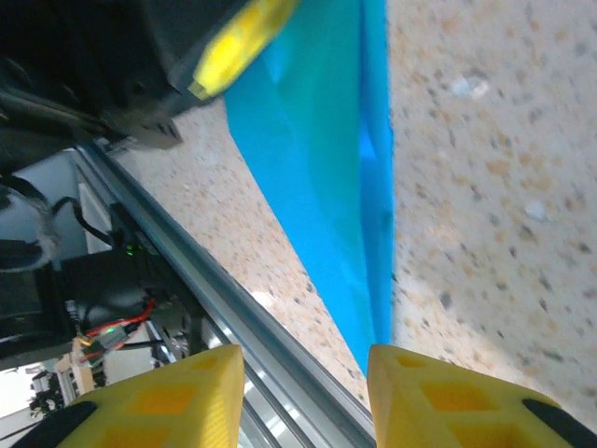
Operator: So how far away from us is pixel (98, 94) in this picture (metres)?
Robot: 0.09 m
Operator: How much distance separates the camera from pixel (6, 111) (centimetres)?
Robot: 7 cm
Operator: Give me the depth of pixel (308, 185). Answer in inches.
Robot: 6 in
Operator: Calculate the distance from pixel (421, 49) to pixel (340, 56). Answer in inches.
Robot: 1 in
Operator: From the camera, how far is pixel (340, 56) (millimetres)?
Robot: 120 mm
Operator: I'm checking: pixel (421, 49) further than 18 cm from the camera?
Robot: No
